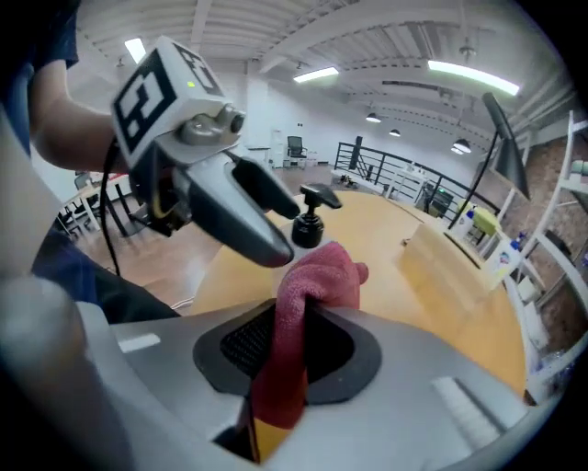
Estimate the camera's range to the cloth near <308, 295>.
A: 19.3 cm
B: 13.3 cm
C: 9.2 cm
C

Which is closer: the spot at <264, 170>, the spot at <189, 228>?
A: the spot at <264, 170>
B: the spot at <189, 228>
A

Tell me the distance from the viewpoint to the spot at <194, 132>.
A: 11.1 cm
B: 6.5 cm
B

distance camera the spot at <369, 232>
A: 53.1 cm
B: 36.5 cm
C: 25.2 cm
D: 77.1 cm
B

